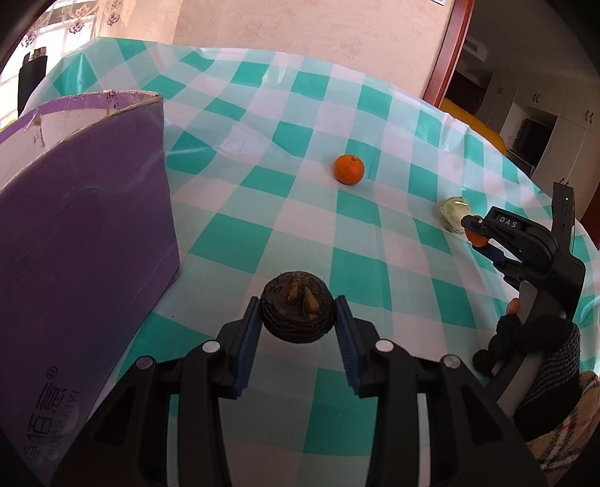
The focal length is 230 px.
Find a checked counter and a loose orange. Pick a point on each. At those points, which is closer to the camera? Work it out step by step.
Checked counter: at (375, 232), depth ≈ 24.7 cm
Loose orange: at (349, 169), depth ≈ 29.7 cm
Depths: 24.7 < 29.7
Answer: checked counter
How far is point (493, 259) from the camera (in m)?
0.210
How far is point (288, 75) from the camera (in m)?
0.321
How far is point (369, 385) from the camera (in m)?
0.061
